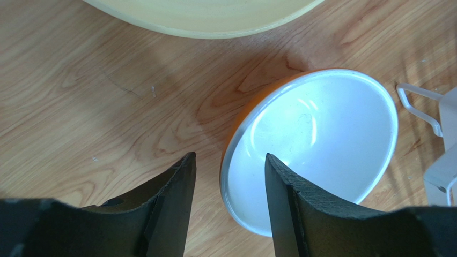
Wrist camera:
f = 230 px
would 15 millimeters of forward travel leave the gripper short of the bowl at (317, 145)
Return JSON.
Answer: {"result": true}
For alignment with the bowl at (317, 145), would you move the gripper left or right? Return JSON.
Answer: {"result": "right"}
